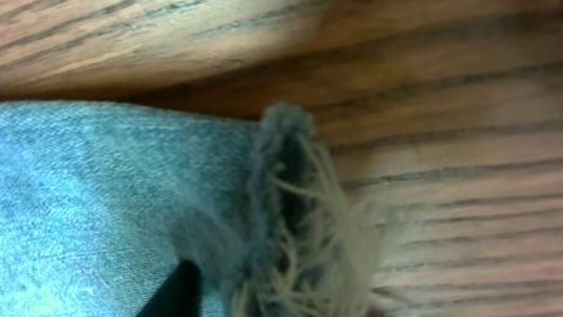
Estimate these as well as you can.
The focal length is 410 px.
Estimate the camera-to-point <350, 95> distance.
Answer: It's roughly 7.4cm from the lens.
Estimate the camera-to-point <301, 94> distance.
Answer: I'd estimate 7.4cm.
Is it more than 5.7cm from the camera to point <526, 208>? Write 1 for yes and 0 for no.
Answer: 1
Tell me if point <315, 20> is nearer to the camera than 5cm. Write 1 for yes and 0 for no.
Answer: 0
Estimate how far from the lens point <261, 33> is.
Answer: 6.8cm, roughly.
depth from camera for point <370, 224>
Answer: About 8.8cm from the camera.
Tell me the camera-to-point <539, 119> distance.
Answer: Depth: 7.5cm.
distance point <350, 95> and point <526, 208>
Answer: My estimate is 4.2cm.
